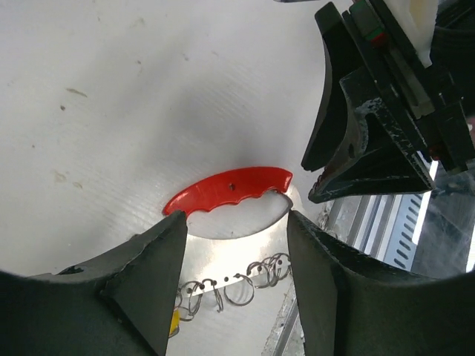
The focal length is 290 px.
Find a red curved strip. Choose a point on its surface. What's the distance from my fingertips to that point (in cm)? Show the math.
Where the fingertips would meet: pixel (238, 216), depth: about 14.9 cm
Red curved strip: pixel (230, 187), depth: about 25.1 cm
Ahead = object depth - fingertip depth = 25.1 - 14.9 = 10.2 cm
Right of the fingertips: about -0.6 cm
Down from the fingertips: about -1.3 cm
Distance = sqrt(ahead^2 + right^2 + down^2) = sqrt(10.2^2 + (-0.6)^2 + (-1.3)^2) = 10.3 cm
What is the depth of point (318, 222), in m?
0.28
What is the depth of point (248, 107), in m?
0.28
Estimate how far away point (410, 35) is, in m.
0.11
